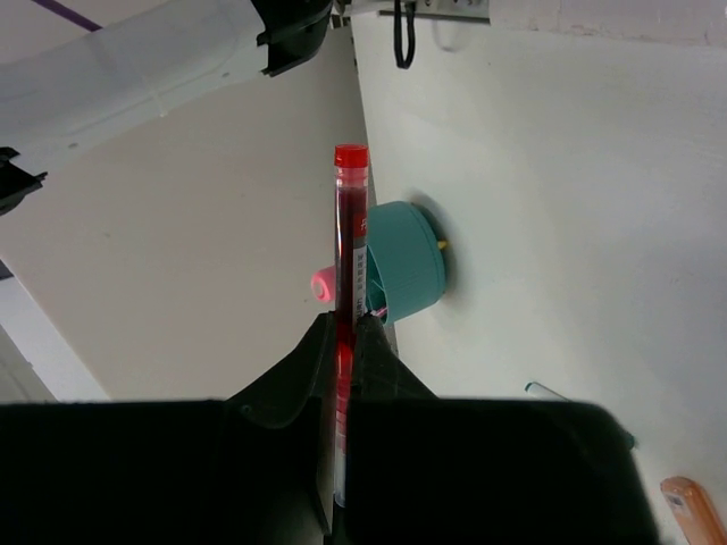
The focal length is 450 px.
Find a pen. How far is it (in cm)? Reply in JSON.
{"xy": [345, 237], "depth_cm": 13.1}
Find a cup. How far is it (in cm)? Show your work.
Location: (409, 261)
Opposite edges: (407, 202), (407, 316)
Size in pixels = 316 - 202 = 114 px
Physical size ~ 14.0 cm
Depth = focal length * physical size / size in pixels = 450 * 14.0 / 114 = 55.3 cm
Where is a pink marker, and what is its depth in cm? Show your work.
Location: (324, 283)
Opposite edges: (323, 268), (323, 302)
Size in pixels = 302 - 268 = 34 px
Physical size ~ 4.4 cm
Depth = focal length * physical size / size in pixels = 450 * 4.4 / 34 = 58.2 cm
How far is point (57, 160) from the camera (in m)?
0.315
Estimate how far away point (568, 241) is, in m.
0.334
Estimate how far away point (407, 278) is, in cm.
51.4
